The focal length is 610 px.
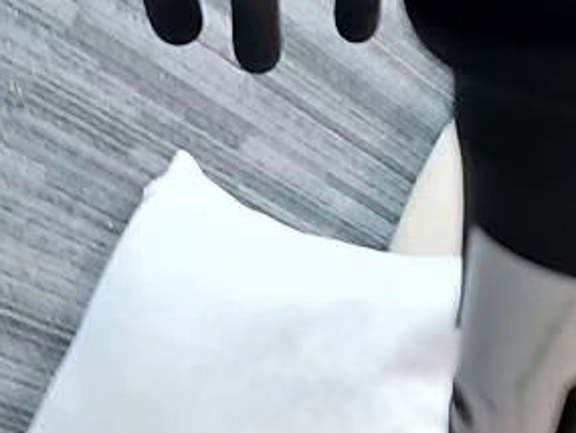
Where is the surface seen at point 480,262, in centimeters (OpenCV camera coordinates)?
(2.4, 0.5, 7.6)

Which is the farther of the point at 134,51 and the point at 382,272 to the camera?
the point at 134,51

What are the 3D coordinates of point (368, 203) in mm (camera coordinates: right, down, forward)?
(99, -18, 743)

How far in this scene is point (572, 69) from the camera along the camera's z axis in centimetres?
5.3

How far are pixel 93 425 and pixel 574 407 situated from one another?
0.48 m

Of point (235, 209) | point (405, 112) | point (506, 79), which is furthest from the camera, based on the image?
point (405, 112)

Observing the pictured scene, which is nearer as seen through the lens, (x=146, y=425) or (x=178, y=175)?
(x=146, y=425)

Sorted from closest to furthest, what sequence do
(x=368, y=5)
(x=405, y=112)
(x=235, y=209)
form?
(x=368, y=5)
(x=235, y=209)
(x=405, y=112)

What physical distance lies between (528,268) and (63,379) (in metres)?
0.56

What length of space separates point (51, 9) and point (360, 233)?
41.6 centimetres

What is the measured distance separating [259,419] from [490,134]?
0.37m

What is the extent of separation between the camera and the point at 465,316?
0.09m

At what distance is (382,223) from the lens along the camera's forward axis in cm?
75.3

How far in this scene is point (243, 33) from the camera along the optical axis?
0.18m

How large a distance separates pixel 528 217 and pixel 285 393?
0.35 meters

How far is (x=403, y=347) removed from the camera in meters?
0.38

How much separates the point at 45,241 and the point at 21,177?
0.07 metres

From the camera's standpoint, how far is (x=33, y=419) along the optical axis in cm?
61.6

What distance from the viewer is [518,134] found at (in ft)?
0.20

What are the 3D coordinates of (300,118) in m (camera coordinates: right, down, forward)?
(0.014, -0.116, 0.700)

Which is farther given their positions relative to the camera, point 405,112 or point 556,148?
point 405,112

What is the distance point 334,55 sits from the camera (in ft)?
2.33

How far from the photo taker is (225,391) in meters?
0.43
